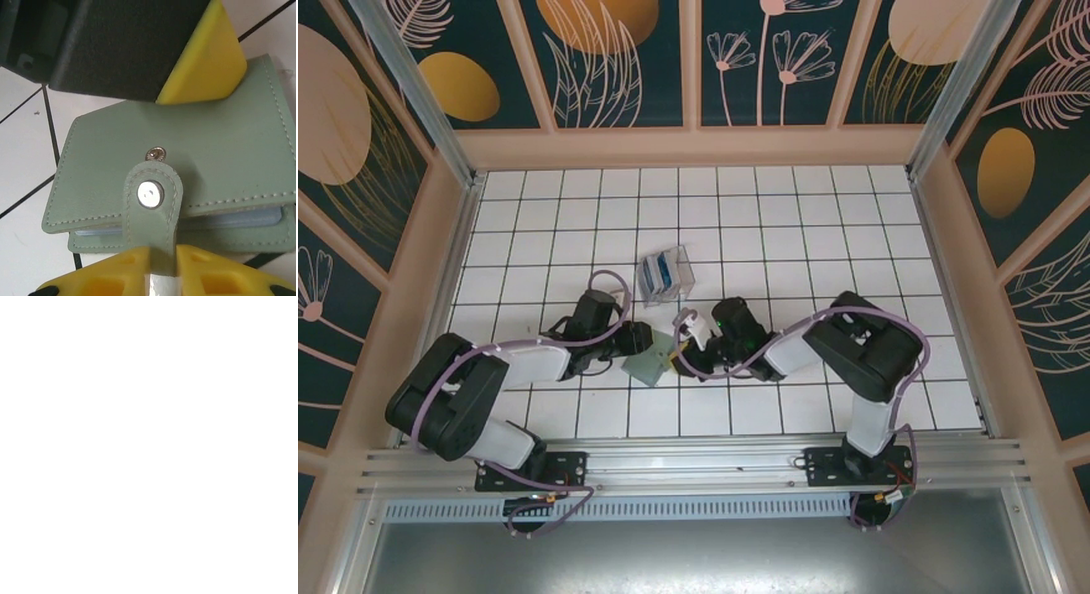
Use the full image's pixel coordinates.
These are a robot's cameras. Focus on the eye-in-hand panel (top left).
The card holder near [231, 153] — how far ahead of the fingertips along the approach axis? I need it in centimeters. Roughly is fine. Approx. 2cm.
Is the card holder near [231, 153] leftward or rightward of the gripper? My answer: right.
